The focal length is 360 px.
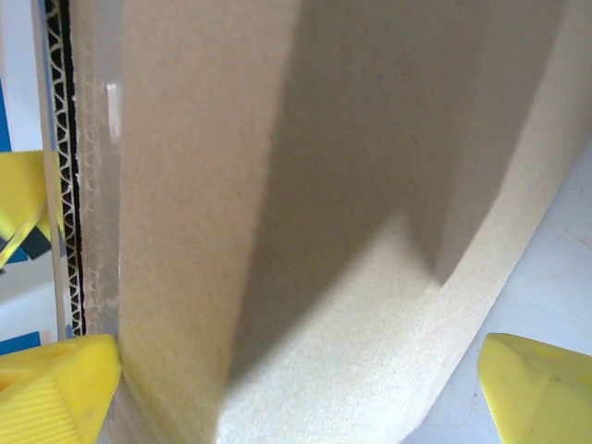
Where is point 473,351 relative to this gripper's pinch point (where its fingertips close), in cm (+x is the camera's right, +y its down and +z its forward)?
(9.4, 3.6, 9.8)

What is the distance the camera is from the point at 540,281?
0.539ft

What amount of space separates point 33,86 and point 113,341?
0.583 metres

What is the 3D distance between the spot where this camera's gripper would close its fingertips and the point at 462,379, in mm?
149

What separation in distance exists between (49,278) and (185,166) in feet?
2.130

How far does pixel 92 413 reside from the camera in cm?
8.5

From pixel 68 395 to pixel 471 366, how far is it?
190 mm

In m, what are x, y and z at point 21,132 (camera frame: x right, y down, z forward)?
(-0.394, -0.129, 0.521)

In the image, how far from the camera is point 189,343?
7.4cm

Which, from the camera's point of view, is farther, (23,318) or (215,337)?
(23,318)

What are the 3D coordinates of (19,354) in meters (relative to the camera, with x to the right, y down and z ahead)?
(-0.060, 0.029, 0.078)

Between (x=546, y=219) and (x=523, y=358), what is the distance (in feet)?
0.352

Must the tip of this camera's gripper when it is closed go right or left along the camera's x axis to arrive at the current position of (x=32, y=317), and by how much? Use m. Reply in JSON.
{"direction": "left", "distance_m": 0.421}

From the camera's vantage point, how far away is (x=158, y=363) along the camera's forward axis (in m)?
0.084

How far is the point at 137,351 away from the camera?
0.089 metres

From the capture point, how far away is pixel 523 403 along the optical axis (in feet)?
0.256

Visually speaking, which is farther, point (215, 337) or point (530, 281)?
point (530, 281)

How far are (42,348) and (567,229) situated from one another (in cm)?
19.1

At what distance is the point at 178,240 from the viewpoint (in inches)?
2.75

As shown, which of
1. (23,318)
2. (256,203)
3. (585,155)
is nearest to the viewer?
(256,203)

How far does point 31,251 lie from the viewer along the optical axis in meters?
0.245

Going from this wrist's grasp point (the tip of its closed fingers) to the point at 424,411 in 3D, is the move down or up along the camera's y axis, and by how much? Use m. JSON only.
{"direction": "down", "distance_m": 0.078}

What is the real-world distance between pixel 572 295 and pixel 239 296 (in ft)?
0.531

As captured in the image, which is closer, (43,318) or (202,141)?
(202,141)

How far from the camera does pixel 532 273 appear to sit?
0.167 m

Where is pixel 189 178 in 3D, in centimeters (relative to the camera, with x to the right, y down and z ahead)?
(-1.9, -0.8, 6.4)

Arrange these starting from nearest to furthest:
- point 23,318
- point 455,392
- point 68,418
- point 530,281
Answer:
point 68,418 < point 530,281 < point 455,392 < point 23,318
